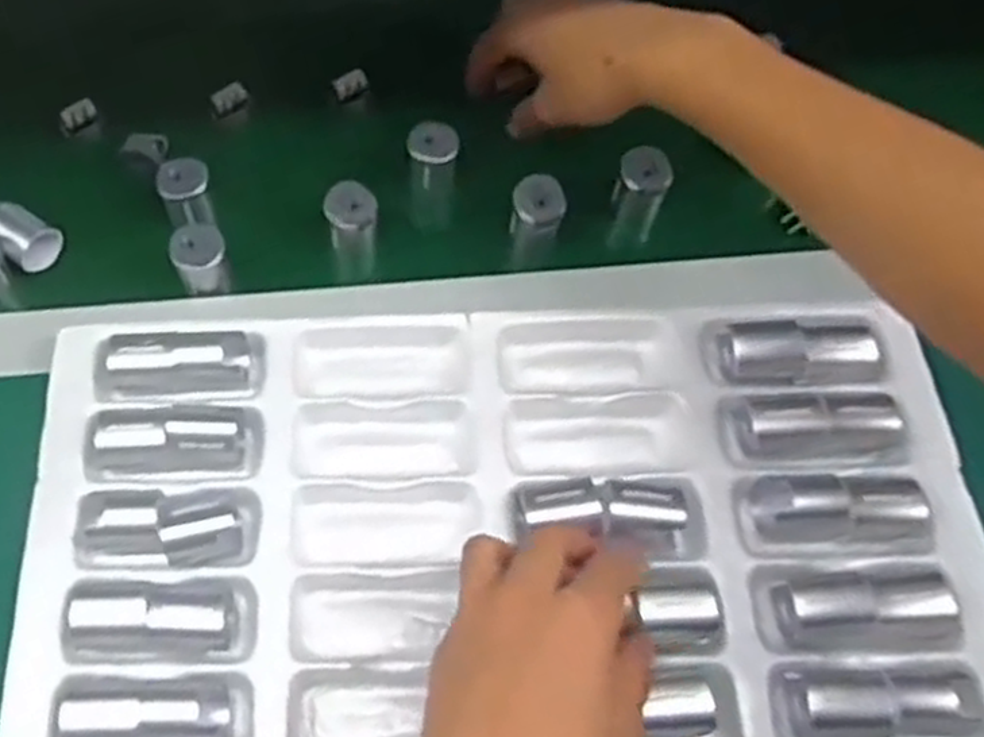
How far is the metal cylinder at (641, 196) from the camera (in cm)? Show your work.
Edge pixels: (651, 145), (630, 249)
True size ~ 6.4 cm
Size in the image = sqrt((651 - 630)**2 + (249 - 145)**2) = 106 px
Focal length ~ 1000 px
Depth = focal length * true size / size in the image = 1000 * 6.4 / 106 = 60.4 cm
